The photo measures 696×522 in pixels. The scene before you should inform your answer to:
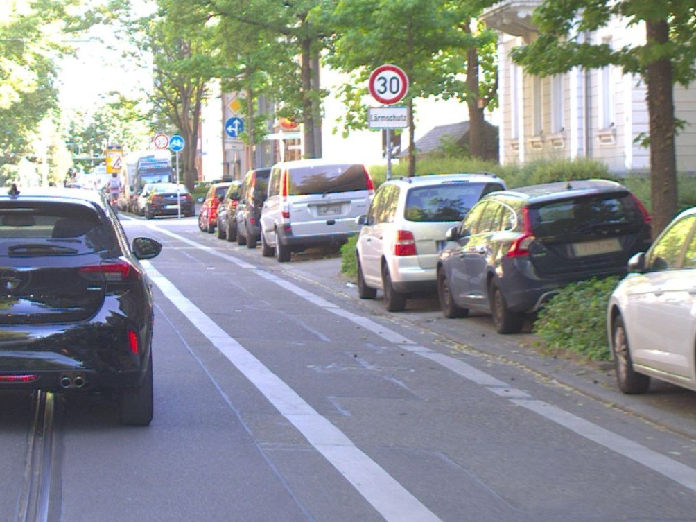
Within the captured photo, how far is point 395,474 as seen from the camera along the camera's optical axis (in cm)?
1264

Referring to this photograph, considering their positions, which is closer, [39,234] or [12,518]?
[12,518]

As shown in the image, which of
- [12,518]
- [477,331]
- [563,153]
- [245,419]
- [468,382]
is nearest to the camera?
[12,518]

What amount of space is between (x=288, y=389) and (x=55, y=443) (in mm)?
3921

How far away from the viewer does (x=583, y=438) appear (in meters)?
15.0

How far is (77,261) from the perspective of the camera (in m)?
13.6

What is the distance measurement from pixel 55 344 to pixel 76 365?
0.74 ft

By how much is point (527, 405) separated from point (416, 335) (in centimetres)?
753

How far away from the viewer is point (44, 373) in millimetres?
13415

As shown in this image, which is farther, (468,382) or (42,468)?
(468,382)

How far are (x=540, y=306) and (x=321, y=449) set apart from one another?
34.7 feet

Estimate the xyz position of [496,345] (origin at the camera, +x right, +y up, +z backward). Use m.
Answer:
(1.45, -0.82, -23.37)

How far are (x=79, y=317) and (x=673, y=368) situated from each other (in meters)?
5.10

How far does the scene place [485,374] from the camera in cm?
1986

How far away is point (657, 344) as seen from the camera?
681 inches

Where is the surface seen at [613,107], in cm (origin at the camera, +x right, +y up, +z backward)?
(546, 314, -4915)

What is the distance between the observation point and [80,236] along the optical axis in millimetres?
13739

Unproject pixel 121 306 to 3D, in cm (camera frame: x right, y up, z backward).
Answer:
(-130, -26, -1360)

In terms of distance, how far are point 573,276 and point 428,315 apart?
456cm

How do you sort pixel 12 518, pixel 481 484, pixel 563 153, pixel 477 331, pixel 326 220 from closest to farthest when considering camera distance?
pixel 12 518 < pixel 481 484 < pixel 477 331 < pixel 326 220 < pixel 563 153

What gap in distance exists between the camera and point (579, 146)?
51336 millimetres

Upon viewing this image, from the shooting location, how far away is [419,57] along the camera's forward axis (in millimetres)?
37399

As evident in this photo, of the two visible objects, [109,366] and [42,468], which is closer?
[42,468]
